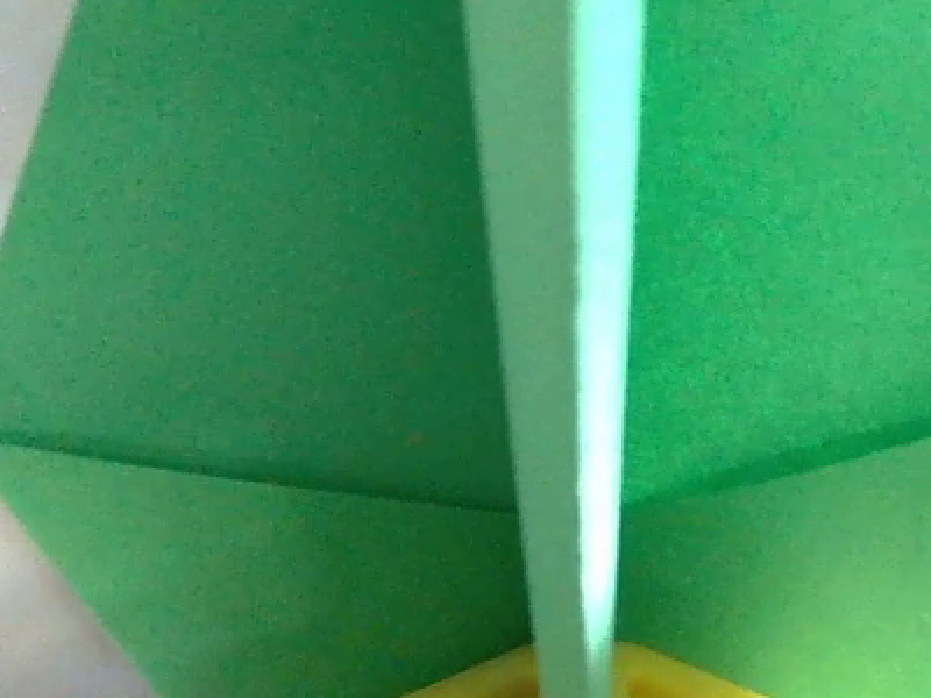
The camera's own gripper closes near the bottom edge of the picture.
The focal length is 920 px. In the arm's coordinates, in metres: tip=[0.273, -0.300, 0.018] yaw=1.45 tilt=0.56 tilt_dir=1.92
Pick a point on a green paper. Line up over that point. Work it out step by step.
Green paper: at (275, 610)
Going straight down, the gripper lands at: (566, 666)
Error right in the image: about -0.030 m
Error up in the image: about 0.016 m
Image right, in the arm's axes = (cos(yaw), sin(yaw)) = (cos(1.45), sin(1.45)) = (0.121, 0.993)
Image up, in the arm's axes = (-sin(yaw), cos(yaw)) = (-0.993, 0.121)
Move = error right * image right + error up * image up = -0.030 * (0.121, 0.993) + 0.016 * (-0.993, 0.121) = (-0.020, -0.028) m
New position = tip + move = (0.273, -0.300) + (-0.020, -0.028) = (0.253, -0.328) m
Length of the move = sqrt((-0.020)^2 + (-0.028)^2) = 0.034 m
Lined up to begin with (within 0.02 m)? 0.034 >= 0.02, so no
